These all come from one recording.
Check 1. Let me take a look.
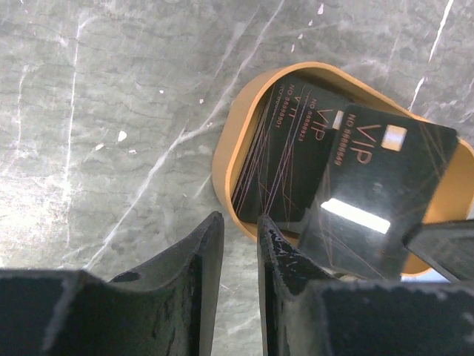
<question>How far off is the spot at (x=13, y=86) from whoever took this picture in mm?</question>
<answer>161</answer>
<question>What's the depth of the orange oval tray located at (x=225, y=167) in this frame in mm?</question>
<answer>164</answer>
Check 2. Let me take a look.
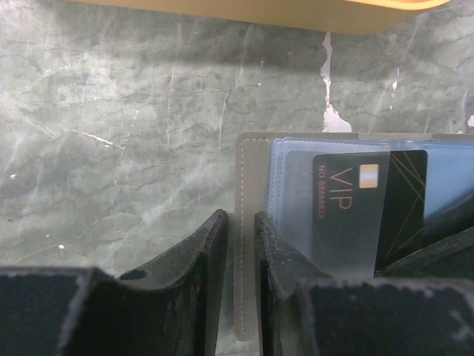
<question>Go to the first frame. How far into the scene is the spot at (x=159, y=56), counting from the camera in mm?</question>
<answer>178</answer>
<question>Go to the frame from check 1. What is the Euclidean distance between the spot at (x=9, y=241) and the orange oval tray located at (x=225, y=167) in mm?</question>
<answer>124</answer>
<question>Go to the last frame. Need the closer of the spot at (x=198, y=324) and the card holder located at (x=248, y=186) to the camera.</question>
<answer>spot at (x=198, y=324)</answer>
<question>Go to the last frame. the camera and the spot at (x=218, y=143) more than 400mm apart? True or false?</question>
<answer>false</answer>
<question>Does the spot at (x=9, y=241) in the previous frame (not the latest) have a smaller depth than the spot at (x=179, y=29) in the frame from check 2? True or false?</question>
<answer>false</answer>
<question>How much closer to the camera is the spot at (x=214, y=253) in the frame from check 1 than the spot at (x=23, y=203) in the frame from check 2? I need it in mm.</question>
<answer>22</answer>
